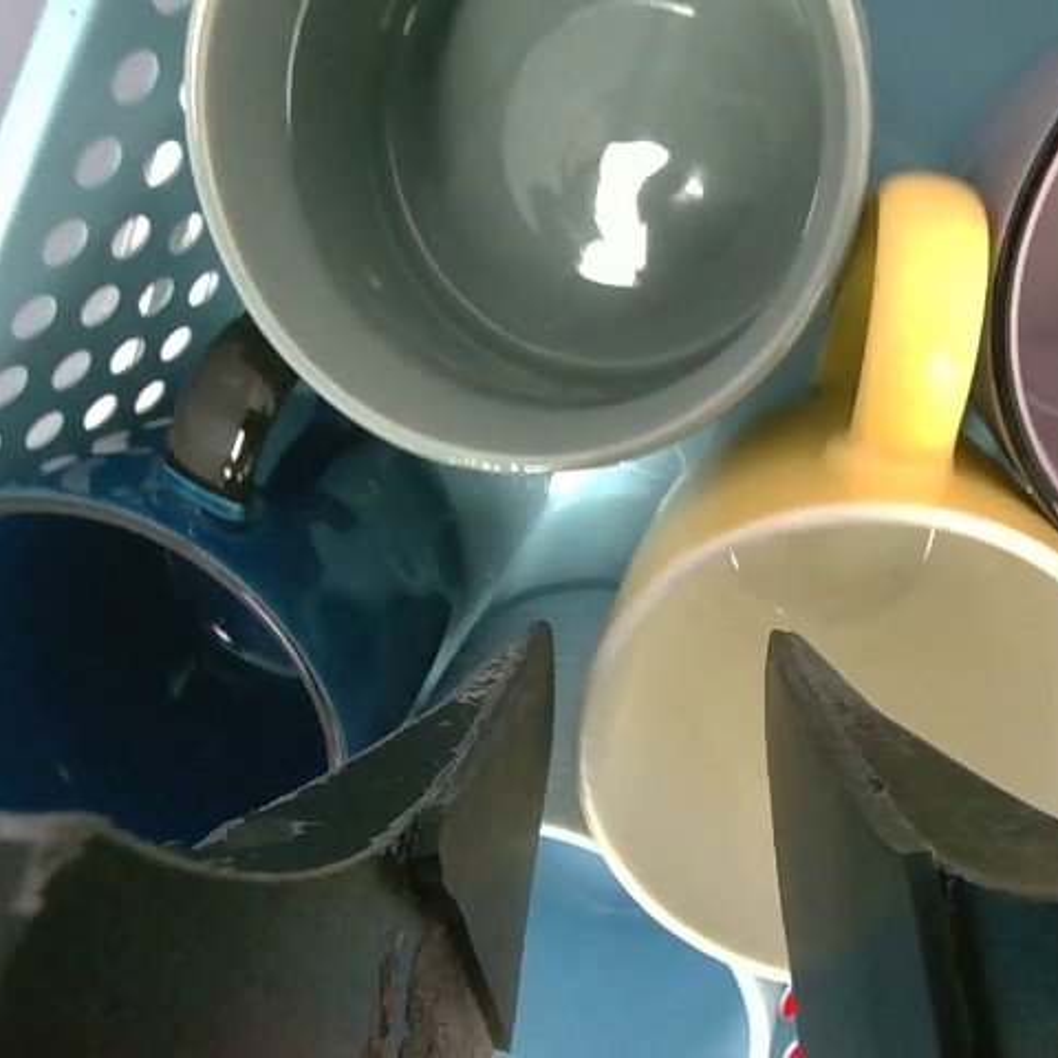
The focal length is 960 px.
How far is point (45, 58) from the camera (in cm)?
12.9
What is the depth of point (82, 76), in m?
0.132
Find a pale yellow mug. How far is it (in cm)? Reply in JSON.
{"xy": [990, 644], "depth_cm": 17.5}
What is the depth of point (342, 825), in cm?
7.4
